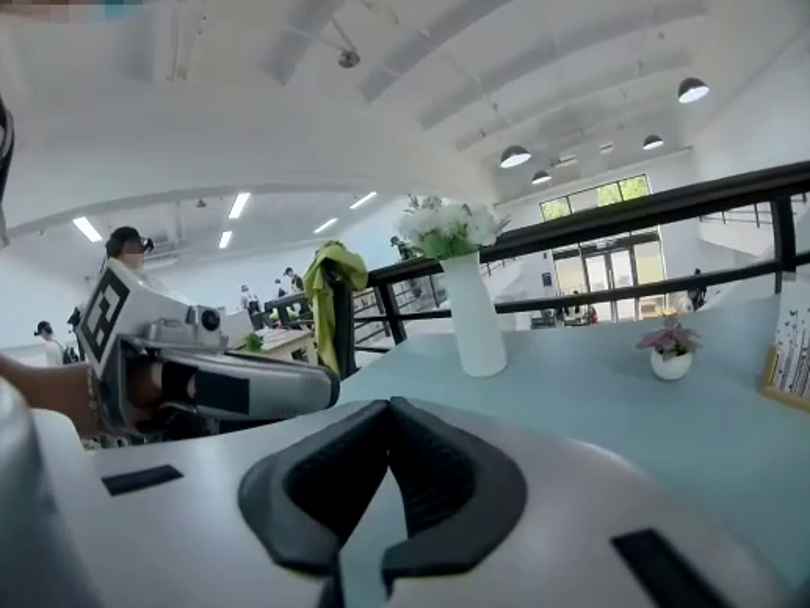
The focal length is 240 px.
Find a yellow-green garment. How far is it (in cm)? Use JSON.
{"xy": [323, 304], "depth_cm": 95.8}
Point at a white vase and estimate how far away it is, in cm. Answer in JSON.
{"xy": [477, 311], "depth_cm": 42.5}
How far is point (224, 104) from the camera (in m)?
1.825
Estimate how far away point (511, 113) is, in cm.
358.5
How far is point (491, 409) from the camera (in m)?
0.323
